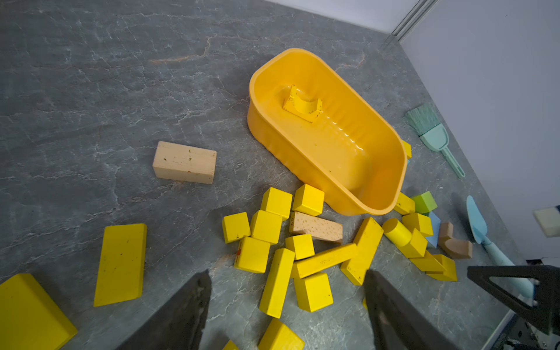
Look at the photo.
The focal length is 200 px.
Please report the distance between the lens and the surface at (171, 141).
About 242 mm.

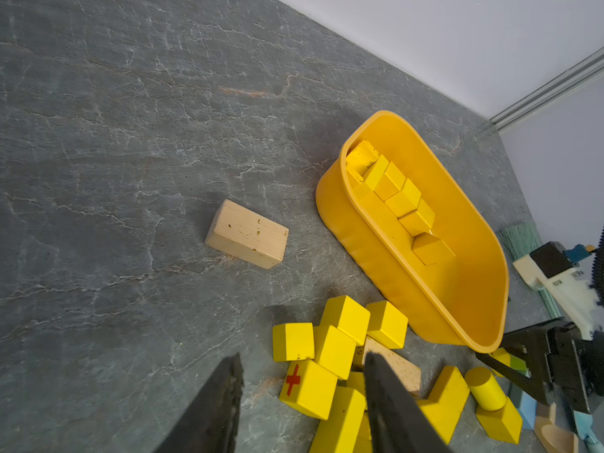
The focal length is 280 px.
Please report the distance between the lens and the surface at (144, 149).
About 226 mm.

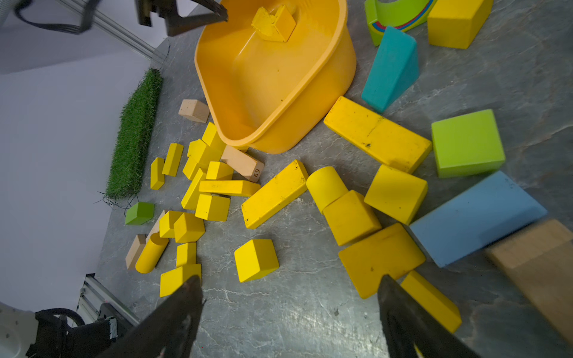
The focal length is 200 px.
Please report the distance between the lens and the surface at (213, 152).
About 306 mm.

